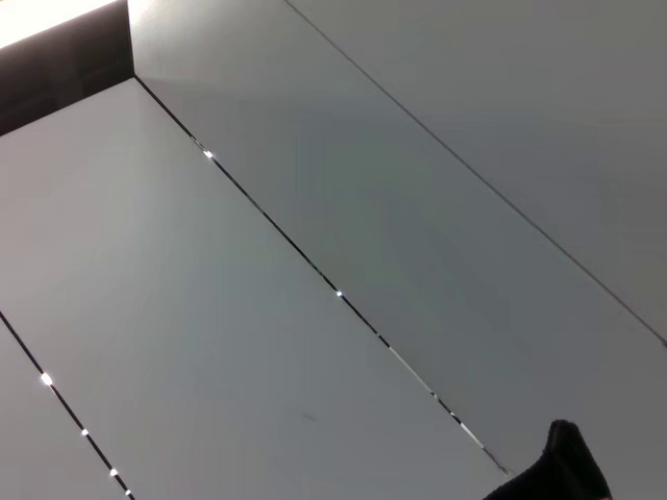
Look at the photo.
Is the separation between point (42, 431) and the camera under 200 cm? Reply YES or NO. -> YES.
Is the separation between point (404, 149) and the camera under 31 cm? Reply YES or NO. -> NO.
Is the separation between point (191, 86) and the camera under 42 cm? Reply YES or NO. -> NO.
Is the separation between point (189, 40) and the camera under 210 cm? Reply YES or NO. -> YES.
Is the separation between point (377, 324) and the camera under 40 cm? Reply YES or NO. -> NO.
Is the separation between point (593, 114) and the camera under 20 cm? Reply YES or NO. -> NO.
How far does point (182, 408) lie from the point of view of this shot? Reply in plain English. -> The camera depth at point (182, 408) is 85.4 cm.
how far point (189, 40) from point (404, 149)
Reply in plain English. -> The Euclidean distance from point (189, 40) to point (404, 149) measures 43.2 cm.
